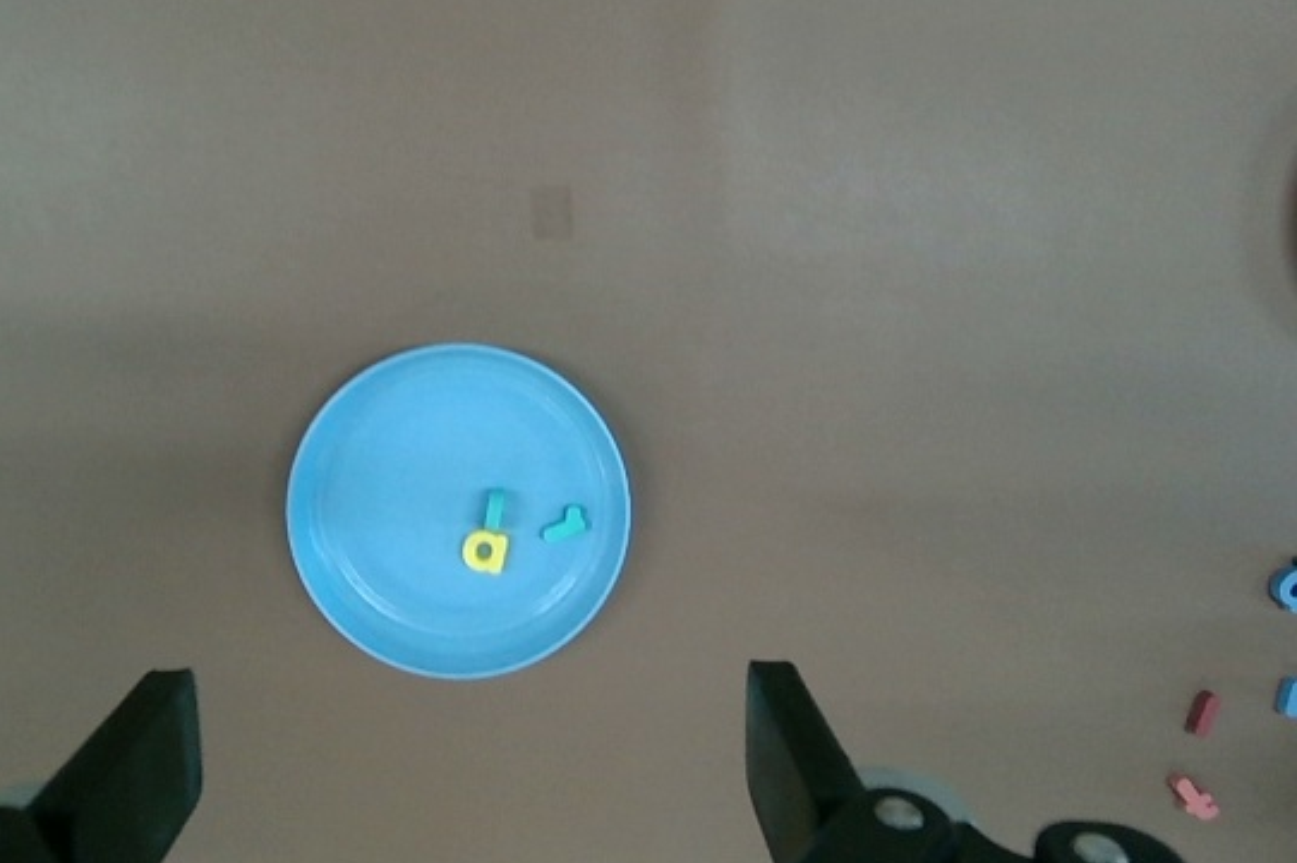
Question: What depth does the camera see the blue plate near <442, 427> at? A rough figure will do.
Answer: 55 cm.

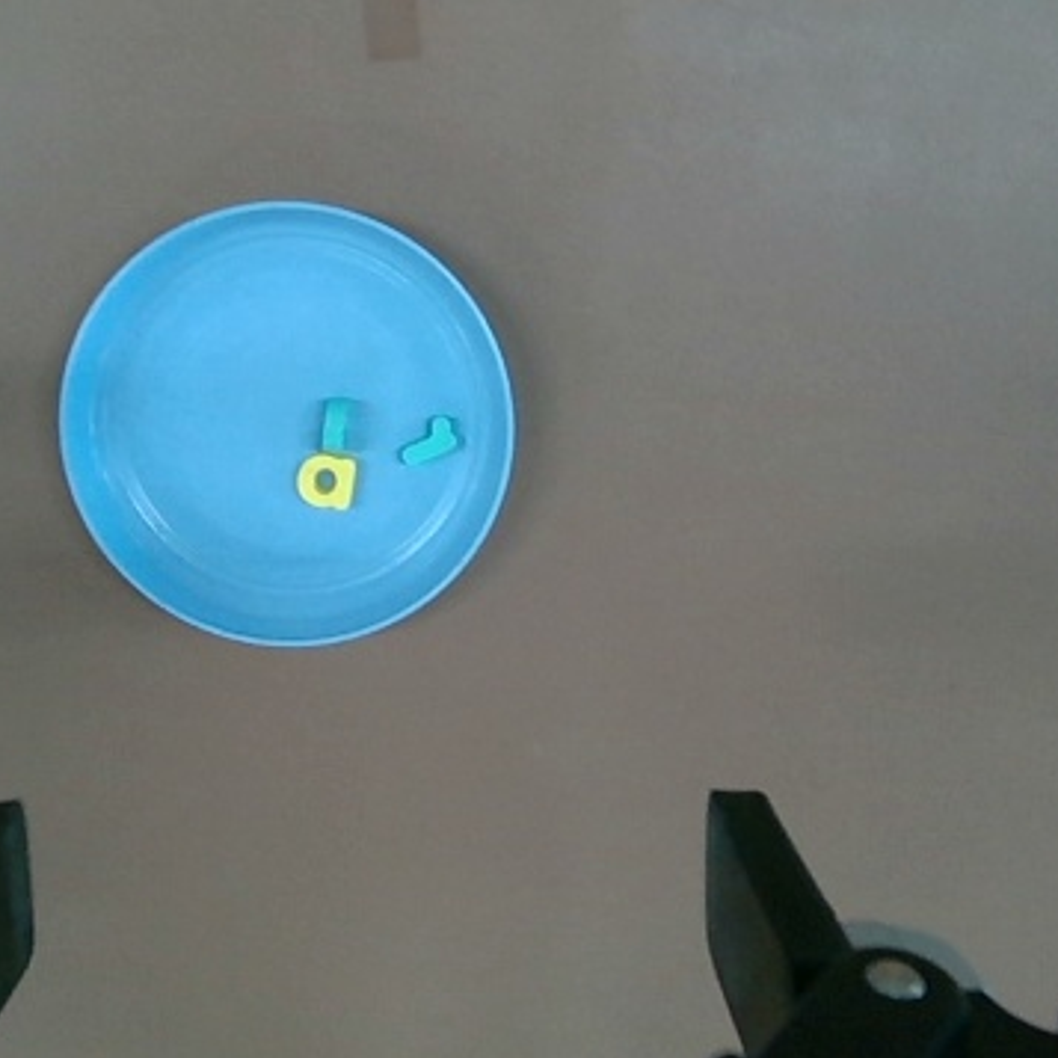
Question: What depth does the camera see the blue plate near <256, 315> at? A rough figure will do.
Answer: 51 cm.

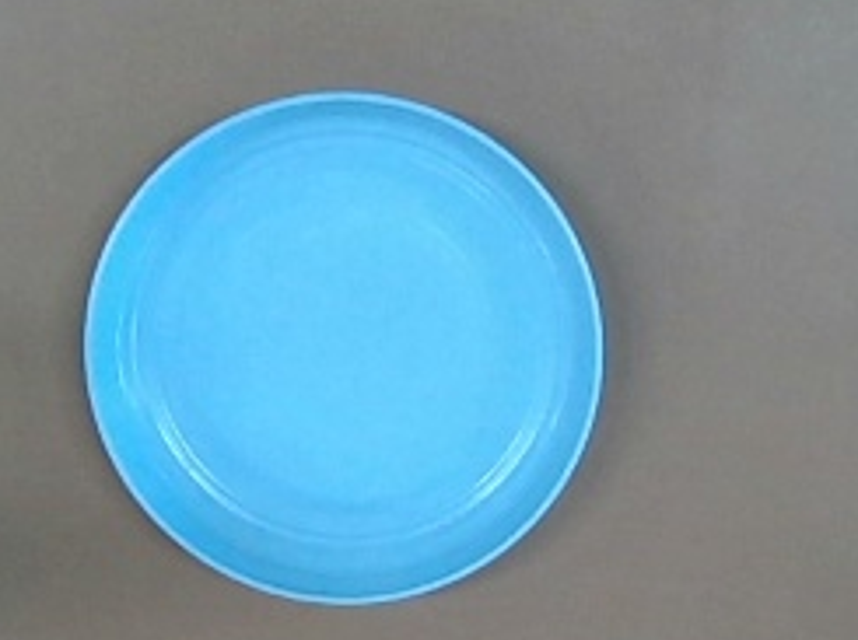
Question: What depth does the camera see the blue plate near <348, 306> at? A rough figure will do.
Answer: 53 cm.

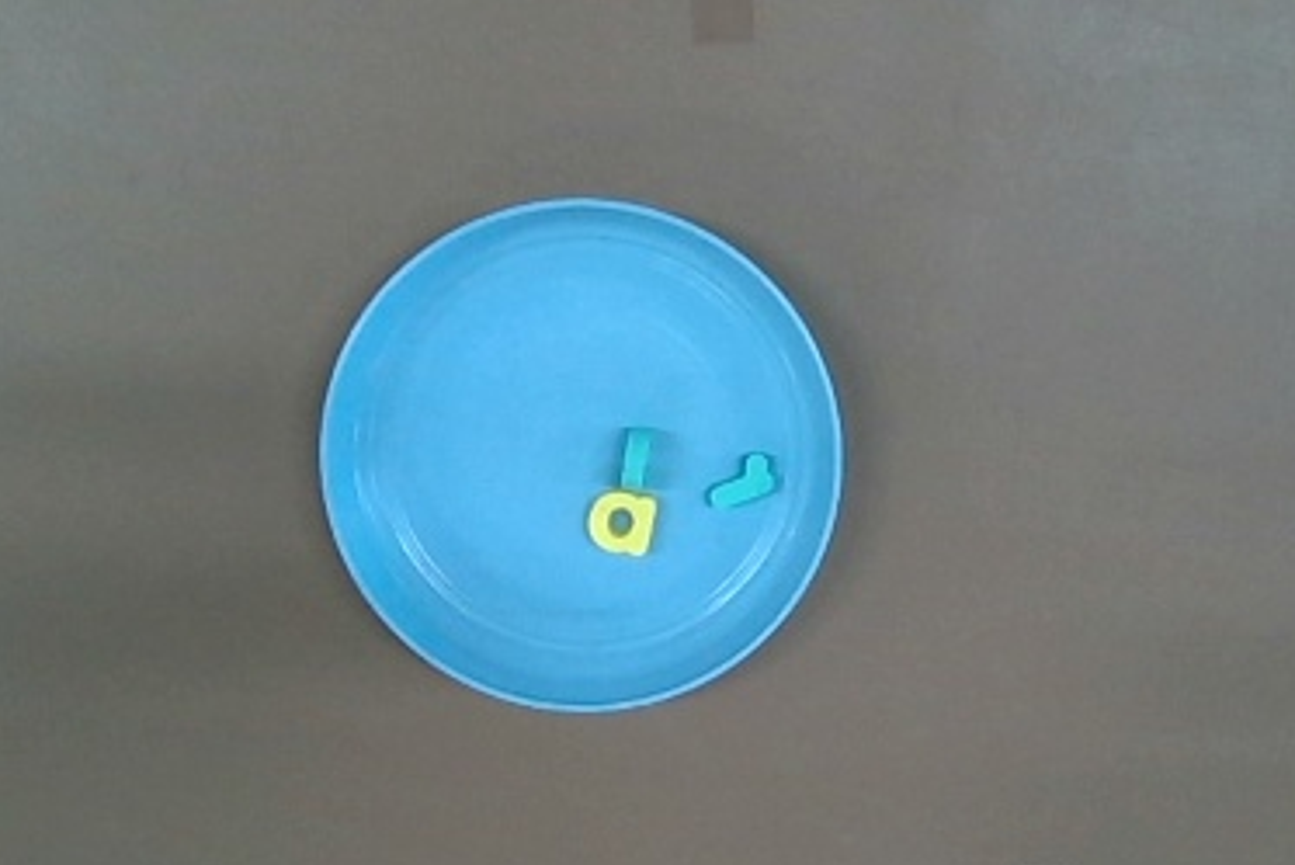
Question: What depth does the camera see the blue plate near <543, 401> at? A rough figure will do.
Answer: 53 cm.

